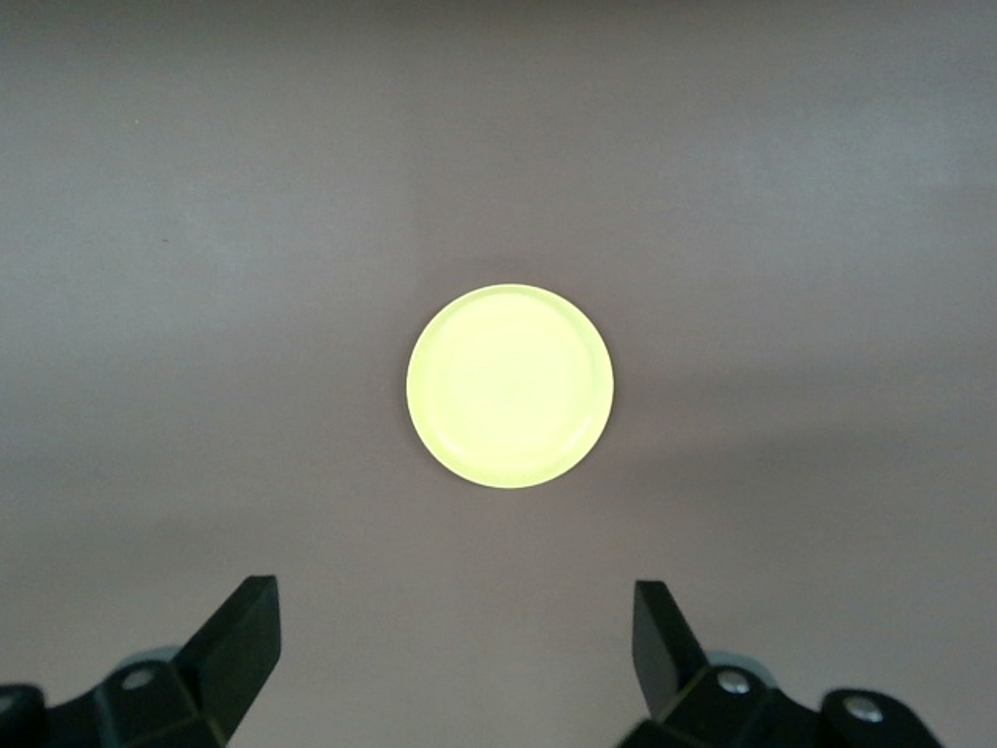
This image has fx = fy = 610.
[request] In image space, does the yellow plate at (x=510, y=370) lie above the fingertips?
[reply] Yes.
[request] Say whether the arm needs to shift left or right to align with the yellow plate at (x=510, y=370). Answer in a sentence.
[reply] The lateral correction needed for the yellow plate at (x=510, y=370) is to the right.
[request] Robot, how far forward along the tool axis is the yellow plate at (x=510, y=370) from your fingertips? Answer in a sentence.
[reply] The axial distance from the jaws to the yellow plate at (x=510, y=370) is 38.7 cm.
